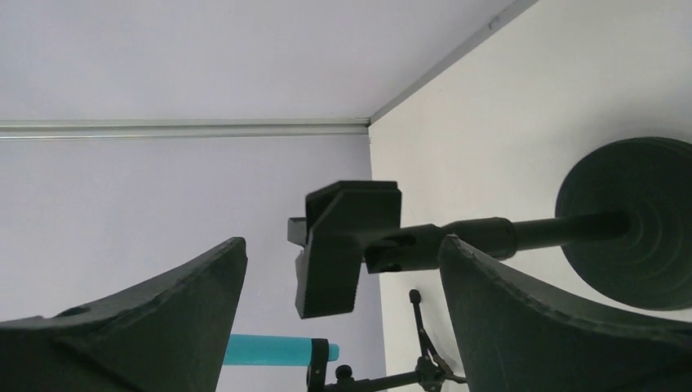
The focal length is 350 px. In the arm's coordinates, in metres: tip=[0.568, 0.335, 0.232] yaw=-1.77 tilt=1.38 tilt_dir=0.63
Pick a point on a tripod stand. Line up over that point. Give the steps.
Tripod stand: pixel (431, 373)
Going straight down, the gripper lands at: (675, 216)
Error right in the image ≈ -0.225 m
Error up in the image ≈ -0.246 m
Image right, in the arm's axes = (cos(yaw), sin(yaw)) = (cos(-1.77), sin(-1.77)) = (-0.198, -0.980)
Image up, in the arm's axes = (-sin(yaw), cos(yaw)) = (0.980, -0.198)
Move = error right × image right + error up × image up = -0.225 × (-0.198, -0.980) + (-0.246) × (0.980, -0.198) = (-0.197, 0.269) m
Target = tip + move = (0.568, 0.335) + (-0.197, 0.269) = (0.371, 0.604) m
Distance to move = √((-0.197)² + 0.269²) = 0.333 m
Lined up already (within 0.02 m)? 0.333 ≥ 0.02, so no
